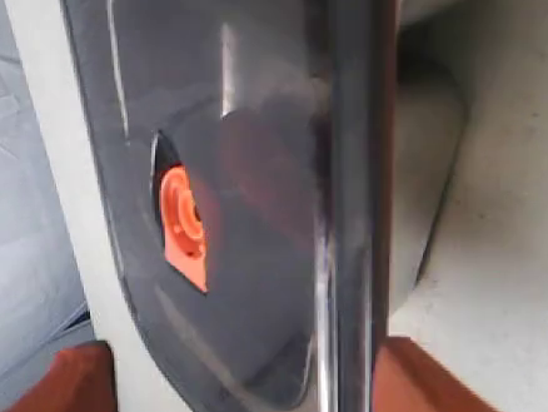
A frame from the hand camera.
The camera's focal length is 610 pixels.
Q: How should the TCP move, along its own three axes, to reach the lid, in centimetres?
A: Left by 0.2 centimetres, up by 5.4 centimetres, forward by 4.1 centimetres
